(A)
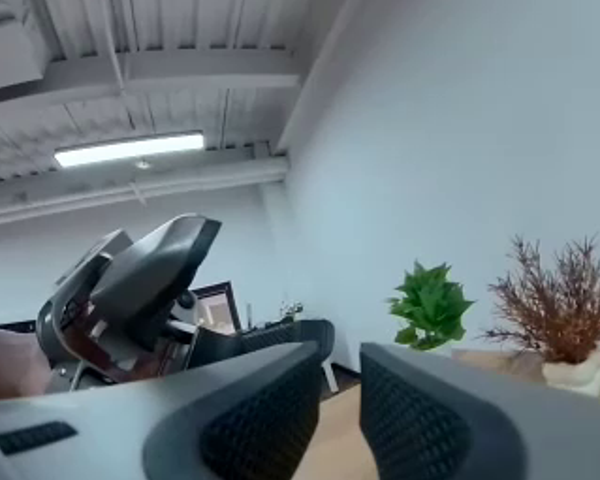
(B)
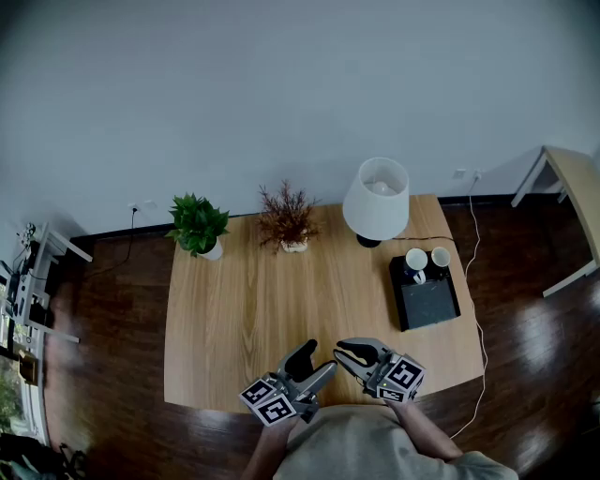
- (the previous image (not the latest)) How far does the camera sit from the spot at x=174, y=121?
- 2.825 m
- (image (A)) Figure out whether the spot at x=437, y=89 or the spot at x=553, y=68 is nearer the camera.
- The spot at x=553, y=68
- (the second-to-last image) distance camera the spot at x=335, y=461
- 0.457 m
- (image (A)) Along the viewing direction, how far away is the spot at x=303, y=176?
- 2.971 m
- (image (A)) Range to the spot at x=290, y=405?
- 0.093 m
